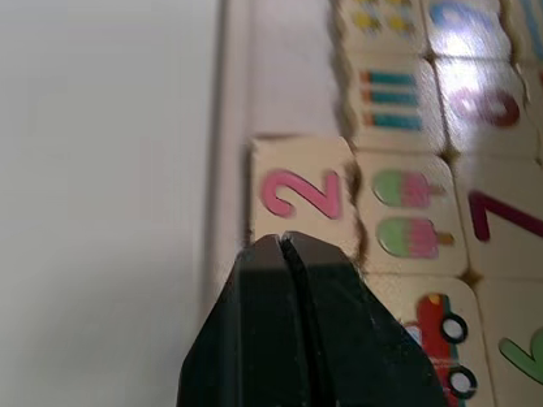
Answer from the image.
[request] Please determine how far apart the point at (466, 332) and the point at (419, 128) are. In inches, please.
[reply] 2.3
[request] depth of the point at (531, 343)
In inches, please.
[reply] 5.1
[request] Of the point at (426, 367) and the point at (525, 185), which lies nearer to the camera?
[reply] point at (426, 367)
